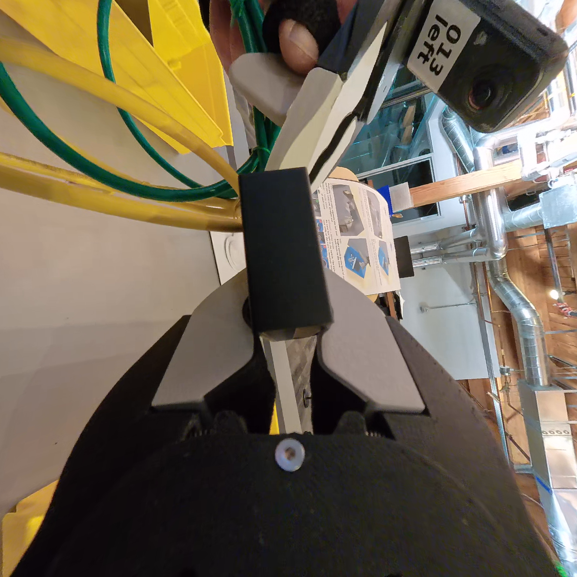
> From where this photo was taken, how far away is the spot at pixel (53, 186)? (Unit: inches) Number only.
2.8
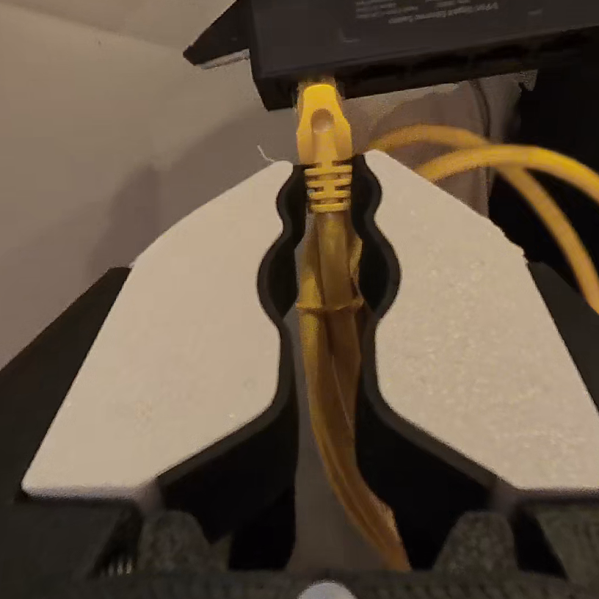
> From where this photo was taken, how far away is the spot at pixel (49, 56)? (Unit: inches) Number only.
11.1
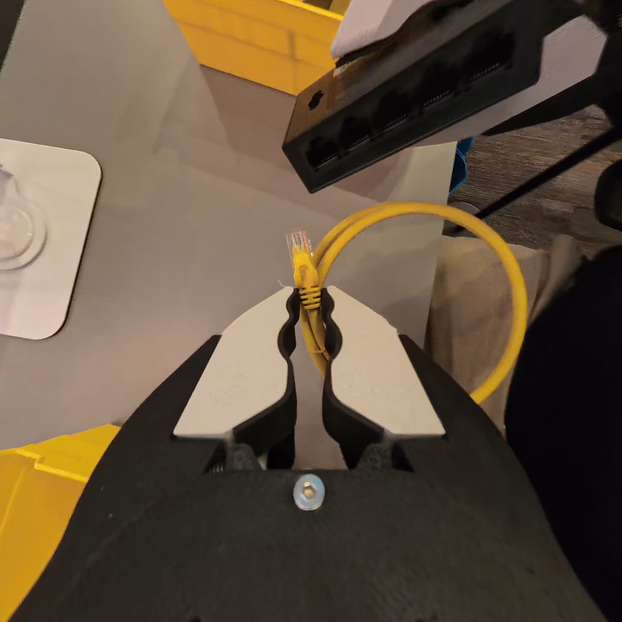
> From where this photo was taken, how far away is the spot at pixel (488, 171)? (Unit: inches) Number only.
40.6
